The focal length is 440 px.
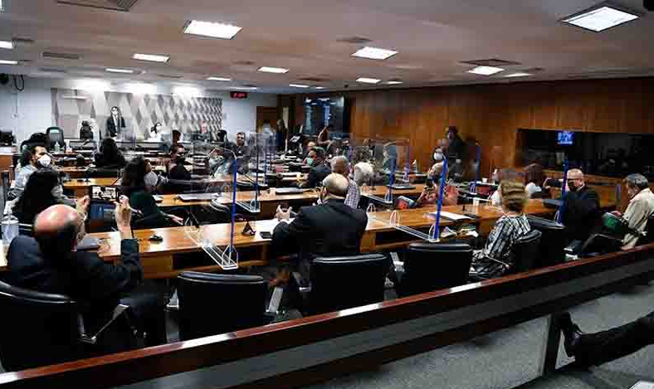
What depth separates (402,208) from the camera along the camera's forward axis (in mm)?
5098

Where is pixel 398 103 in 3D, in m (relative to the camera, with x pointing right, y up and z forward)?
(1.93, 2.46, 11.98)

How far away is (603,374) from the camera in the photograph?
8.21 feet

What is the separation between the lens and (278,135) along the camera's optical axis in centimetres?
1639

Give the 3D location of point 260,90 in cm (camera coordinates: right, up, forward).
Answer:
(-236, 365, 1559)

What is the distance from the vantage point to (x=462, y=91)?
33.5ft

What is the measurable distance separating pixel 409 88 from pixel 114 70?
7.19m

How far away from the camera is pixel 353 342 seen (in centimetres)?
159

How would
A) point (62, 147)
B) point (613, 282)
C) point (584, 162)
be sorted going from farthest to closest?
point (62, 147) → point (584, 162) → point (613, 282)

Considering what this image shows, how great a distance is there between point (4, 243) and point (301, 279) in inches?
79.6

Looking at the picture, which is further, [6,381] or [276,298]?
[276,298]

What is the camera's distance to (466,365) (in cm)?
278

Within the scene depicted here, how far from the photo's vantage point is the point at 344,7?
345 centimetres

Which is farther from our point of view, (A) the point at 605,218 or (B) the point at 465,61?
(B) the point at 465,61

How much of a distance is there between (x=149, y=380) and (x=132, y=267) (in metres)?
1.18

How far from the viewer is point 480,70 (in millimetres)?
7430

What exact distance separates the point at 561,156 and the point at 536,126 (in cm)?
75

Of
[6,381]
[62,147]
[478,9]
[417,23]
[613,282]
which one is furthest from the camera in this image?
[62,147]

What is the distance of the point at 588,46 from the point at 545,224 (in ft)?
7.83

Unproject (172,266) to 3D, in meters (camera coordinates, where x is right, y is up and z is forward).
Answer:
(-1.09, -0.51, 3.11)

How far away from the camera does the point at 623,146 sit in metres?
7.59

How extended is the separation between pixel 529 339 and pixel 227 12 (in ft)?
11.4

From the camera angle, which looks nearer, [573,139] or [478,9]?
[478,9]
